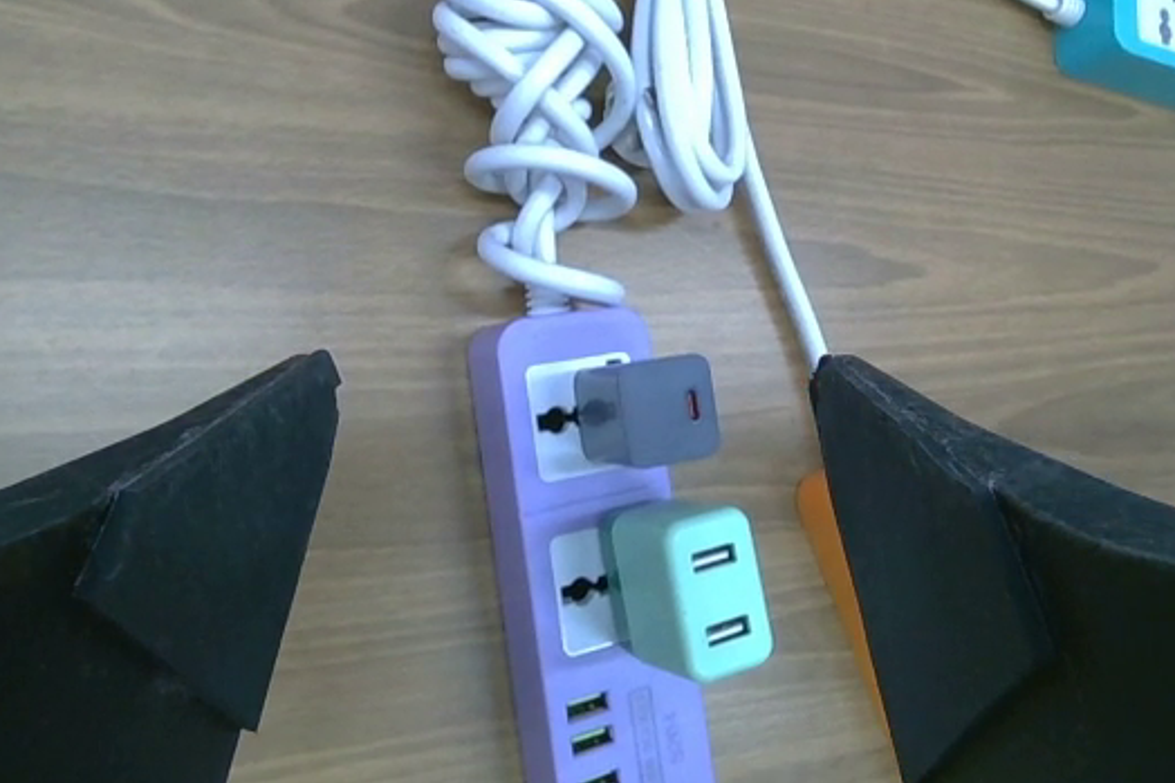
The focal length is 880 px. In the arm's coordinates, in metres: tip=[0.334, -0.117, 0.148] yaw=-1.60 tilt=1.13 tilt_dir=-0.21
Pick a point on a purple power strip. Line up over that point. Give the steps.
Purple power strip: pixel (655, 757)
Spot straight below the gripper: (437, 411)
Offset right in the image: about 0.061 m
Offset up in the image: about -0.100 m
Image right, in the arm's axes = (cos(yaw), sin(yaw)) = (cos(-1.60), sin(-1.60)) = (-0.029, -1.000)
Image up, in the arm's axes = (-sin(yaw), cos(yaw)) = (1.000, -0.029)
Move = offset right * image right + offset up * image up = 0.061 * (-0.029, -1.000) + (-0.100) * (1.000, -0.029) = (-0.102, -0.058) m
Goal = tip + move = (0.334, -0.117) + (-0.102, -0.058) = (0.232, -0.175) m
Length of the move = sqrt((-0.102)^2 + (-0.058)^2) = 0.117 m
Lined up to begin with (within 0.02 m)? 0.117 >= 0.02, so no
